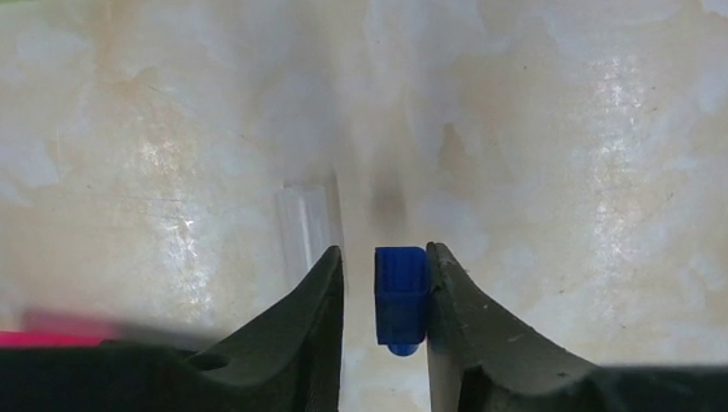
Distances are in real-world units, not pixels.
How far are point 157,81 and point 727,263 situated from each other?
0.179 metres

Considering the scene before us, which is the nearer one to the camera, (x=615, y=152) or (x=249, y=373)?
(x=249, y=373)

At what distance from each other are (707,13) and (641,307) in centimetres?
8.9

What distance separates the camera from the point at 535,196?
6.48 inches

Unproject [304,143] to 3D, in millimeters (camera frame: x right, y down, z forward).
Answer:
(-17, -18, 163)

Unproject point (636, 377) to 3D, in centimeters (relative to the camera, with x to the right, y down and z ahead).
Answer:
(1.7, 1.1, 3.4)

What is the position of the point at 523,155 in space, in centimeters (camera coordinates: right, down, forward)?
(4.6, -1.5, 16.1)

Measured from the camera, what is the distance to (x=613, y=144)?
0.158 m

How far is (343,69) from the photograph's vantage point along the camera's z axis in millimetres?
156

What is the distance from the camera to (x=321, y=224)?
0.560 ft

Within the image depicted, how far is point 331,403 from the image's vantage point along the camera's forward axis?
0.363 ft

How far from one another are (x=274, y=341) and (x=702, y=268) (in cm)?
14.4

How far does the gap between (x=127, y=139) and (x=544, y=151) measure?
12.2cm

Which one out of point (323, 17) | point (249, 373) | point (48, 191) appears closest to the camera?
point (249, 373)

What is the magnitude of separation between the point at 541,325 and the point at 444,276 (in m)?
0.078

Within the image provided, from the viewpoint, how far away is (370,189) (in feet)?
0.547

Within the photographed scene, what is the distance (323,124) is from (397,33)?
0.108ft

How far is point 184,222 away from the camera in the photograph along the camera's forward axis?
6.83 inches

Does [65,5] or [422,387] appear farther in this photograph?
[422,387]

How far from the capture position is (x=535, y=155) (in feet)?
0.527

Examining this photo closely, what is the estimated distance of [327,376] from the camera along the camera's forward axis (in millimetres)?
102

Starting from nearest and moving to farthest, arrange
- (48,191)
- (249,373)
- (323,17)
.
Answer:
(249,373), (323,17), (48,191)
